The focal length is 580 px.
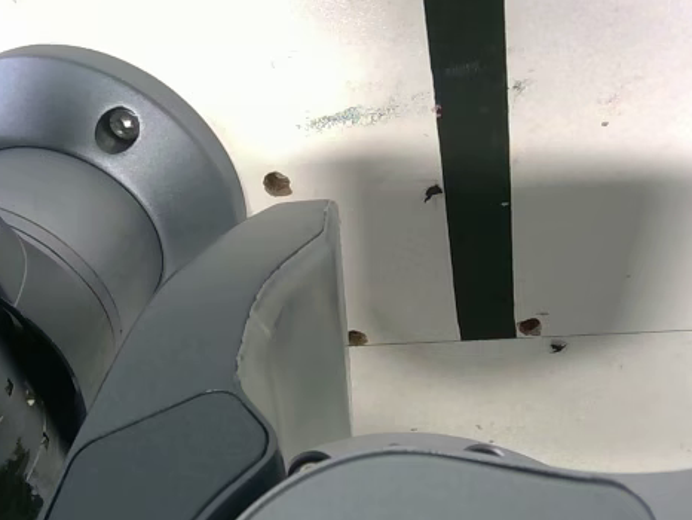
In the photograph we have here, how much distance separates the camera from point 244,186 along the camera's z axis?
0.188 metres

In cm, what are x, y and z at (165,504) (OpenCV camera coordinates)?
(-2.0, 2.7, 6.2)

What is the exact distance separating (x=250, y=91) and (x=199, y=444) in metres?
0.124

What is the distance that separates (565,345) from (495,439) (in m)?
0.060

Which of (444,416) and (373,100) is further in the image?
(444,416)

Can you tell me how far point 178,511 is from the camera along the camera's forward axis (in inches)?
2.42

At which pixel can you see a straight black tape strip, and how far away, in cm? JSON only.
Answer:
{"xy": [472, 125], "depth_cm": 16.8}

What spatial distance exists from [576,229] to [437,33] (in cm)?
7.7

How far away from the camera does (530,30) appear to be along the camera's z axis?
151mm

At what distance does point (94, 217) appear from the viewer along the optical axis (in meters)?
0.155

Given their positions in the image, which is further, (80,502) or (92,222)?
(92,222)

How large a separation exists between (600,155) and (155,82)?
0.132 m

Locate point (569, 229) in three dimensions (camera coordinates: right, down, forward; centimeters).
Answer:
(7.1, -1.0, 18.5)

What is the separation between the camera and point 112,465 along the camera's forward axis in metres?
0.067

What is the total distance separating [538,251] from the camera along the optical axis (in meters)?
0.192

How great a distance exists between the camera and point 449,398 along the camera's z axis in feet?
0.781

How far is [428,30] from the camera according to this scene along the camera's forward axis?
0.505ft

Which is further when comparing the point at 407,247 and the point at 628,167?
the point at 407,247
